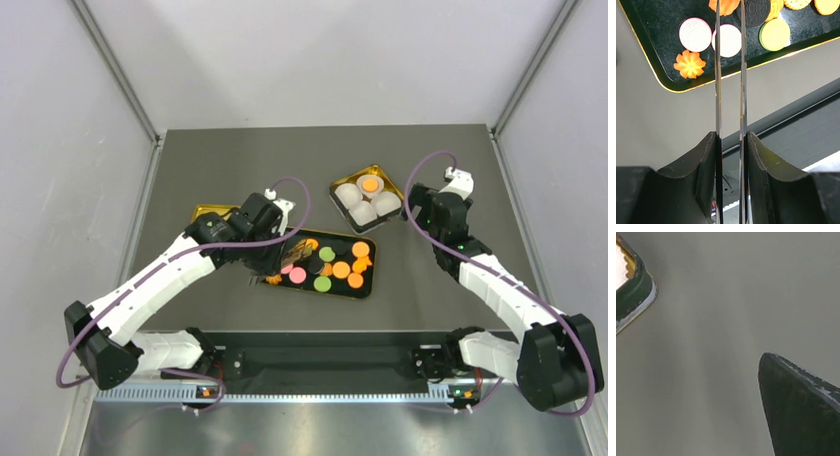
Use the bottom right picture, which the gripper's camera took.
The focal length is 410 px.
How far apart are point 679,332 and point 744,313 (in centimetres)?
4.6

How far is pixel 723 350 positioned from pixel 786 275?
6.7cm

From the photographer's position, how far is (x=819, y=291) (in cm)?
28.8

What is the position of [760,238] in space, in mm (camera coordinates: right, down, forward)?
(23, -75, 296)

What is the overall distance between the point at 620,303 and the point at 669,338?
0.161 ft

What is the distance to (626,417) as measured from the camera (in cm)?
28.0

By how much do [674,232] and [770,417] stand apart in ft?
0.642

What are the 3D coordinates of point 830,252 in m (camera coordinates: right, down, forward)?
(0.068, -0.063, 0.292)

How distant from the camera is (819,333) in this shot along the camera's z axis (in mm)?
284

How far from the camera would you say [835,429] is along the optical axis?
100 millimetres

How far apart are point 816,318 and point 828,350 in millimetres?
22

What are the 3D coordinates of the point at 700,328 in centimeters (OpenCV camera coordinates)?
(-2.0, -1.1, 28.8)

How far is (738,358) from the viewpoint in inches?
11.15

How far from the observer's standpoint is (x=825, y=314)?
28.5 centimetres

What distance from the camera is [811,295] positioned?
0.945ft

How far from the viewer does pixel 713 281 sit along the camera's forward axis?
0.961 ft

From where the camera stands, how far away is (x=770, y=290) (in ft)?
0.951
